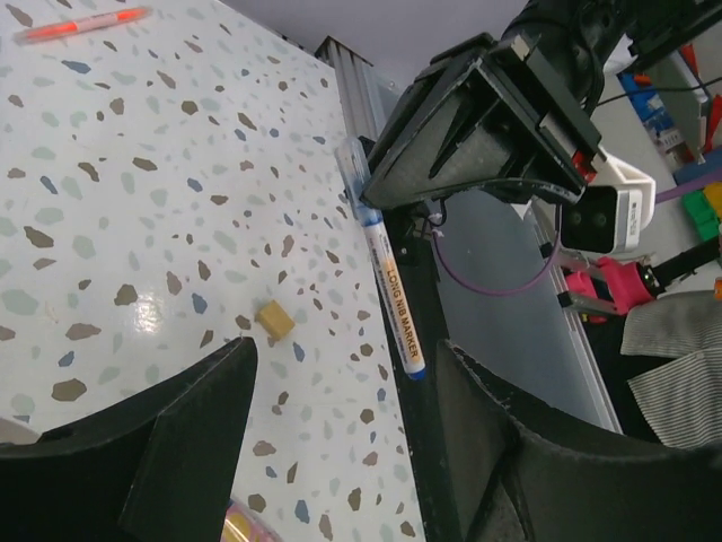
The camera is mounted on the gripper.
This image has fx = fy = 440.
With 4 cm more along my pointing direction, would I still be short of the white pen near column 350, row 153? yes
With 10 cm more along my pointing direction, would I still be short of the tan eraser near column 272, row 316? yes
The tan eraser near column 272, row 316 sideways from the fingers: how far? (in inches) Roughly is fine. Roughly 3 in to the left.
